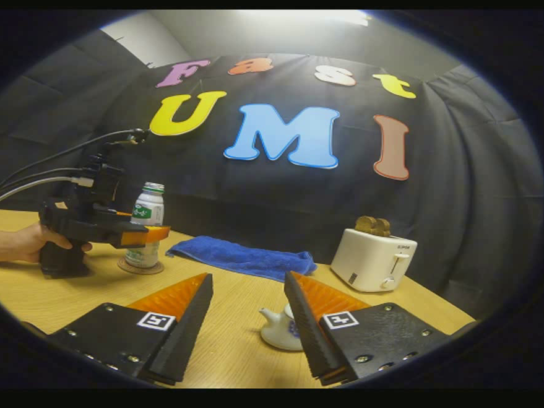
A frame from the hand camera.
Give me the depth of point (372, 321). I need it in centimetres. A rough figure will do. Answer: 7 centimetres
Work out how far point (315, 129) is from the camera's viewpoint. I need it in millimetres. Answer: 601 millimetres
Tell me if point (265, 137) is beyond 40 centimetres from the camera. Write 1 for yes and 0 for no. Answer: 1
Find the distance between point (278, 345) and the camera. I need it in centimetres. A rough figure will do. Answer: 16 centimetres
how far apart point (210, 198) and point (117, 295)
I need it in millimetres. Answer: 501 millimetres
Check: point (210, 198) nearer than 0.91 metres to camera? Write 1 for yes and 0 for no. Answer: 1
